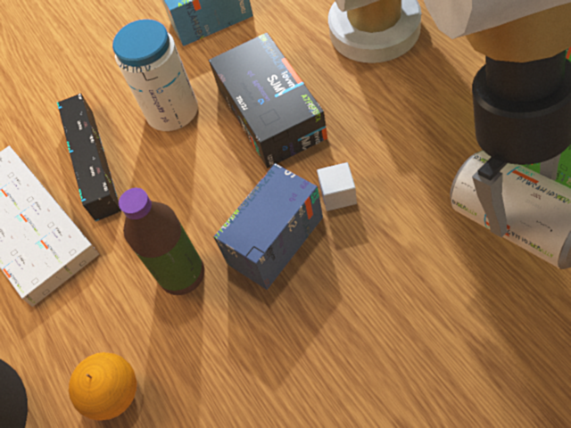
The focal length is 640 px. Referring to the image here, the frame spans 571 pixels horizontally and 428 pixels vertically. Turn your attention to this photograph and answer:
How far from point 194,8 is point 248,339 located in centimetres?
50.8

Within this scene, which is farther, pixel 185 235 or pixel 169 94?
pixel 169 94

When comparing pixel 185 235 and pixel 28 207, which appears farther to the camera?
pixel 28 207

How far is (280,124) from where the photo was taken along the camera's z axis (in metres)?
0.82

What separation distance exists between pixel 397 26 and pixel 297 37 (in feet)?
0.51

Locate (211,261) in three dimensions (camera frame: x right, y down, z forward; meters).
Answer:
(-0.094, 0.060, 0.798)

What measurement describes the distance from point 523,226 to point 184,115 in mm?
509

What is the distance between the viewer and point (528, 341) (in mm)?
694

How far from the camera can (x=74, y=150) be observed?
2.834 feet

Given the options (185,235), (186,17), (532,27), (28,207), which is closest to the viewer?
(532,27)

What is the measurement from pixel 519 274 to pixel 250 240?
313mm

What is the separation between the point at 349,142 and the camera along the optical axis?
860 millimetres

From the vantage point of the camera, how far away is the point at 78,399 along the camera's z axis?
0.67m

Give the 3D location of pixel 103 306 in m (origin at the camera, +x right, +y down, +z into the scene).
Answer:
(-0.226, 0.114, 0.787)

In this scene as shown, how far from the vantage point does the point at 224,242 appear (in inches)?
28.47

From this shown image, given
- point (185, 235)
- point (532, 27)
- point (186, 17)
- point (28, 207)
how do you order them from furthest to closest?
point (186, 17) → point (28, 207) → point (185, 235) → point (532, 27)

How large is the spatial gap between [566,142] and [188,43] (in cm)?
66.6

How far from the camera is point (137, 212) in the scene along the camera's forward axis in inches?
25.17

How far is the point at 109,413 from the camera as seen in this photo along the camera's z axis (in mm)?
676

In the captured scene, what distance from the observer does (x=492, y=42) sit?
411 mm

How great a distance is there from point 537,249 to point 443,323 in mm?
192

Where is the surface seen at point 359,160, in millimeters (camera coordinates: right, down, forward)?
(98, -72, 844)

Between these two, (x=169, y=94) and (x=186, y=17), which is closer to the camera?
(x=169, y=94)
